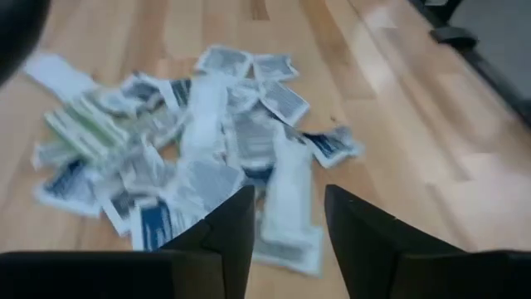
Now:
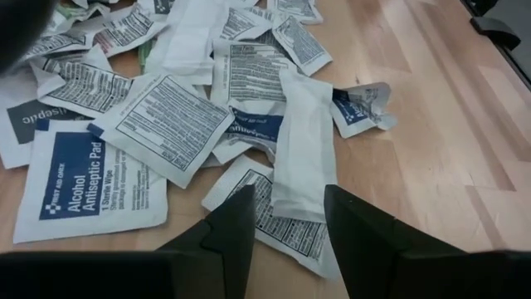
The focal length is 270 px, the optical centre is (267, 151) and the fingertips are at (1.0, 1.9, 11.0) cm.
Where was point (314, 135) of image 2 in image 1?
[294, 183]
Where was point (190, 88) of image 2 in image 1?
[213, 159]
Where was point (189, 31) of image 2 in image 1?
[203, 117]
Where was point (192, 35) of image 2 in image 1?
[206, 120]
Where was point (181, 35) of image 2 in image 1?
[198, 121]
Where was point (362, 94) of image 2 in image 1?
[335, 133]
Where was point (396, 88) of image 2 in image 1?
[365, 115]
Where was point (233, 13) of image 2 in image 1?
[231, 92]
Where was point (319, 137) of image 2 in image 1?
[297, 184]
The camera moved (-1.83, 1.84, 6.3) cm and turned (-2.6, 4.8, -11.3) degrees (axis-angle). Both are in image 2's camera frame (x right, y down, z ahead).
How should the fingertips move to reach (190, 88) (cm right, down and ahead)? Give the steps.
Match in image 1: (213, 159)
Lens distortion: small
Corrected for the turn = (213, 159) rotated by (2.6, -4.8, 11.3) degrees = (190, 134)
Shift in y = 134 - 88 = 46 px
Pixels from centre = 134 - 151 = -17 px
Depth = (focal length × move down - pixels from centre × move ahead) / shift = (270 × 1.84 - (-17) × 6.3) / 46 = (496.8 - (-107.1)) / 46 = 603.9 / 46 = 13.1 cm
Right of the camera = (x - centre x) × depth / focal length = (190 - 267) × 13.1 / 270 = -3.7 cm
Down from the camera = (y - centre y) × depth / focal length = (88 - 151) × 13.1 / 270 = -3.1 cm
Offset = (right, down, depth) - fingertips = (-3.7, -3.1, 13.1) - (1.0, 1.9, 11.0) = (-4.7, -5.0, 2.1) cm
Between the fingers? no
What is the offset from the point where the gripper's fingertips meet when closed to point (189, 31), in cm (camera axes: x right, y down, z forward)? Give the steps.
Match in image 1: (203, 117)
Lens distortion: small
Corrected for the turn = (203, 117) rotated by (2.6, -4.8, 11.3) degrees = (188, 89)
Shift in y = 89 - 31 = 58 px
Pixels from centre = 89 - 151 = -62 px
Depth = (focal length × move down - pixels from centre × move ahead) / shift = (270 × 1.84 - (-62) × 6.3) / 58 = (496.8 - (-390.6)) / 58 = 887.4 / 58 = 15.3 cm
Right of the camera = (x - centre x) × depth / focal length = (189 - 267) × 15.3 / 270 = -4.4 cm
Down from the camera = (y - centre y) × depth / focal length = (31 - 151) × 15.3 / 270 = -6.8 cm
Offset = (right, down, depth) - fingertips = (-4.4, -6.8, 15.3) - (1.0, 1.9, 11.0) = (-5.4, -8.7, 4.3) cm
Between the fingers? no
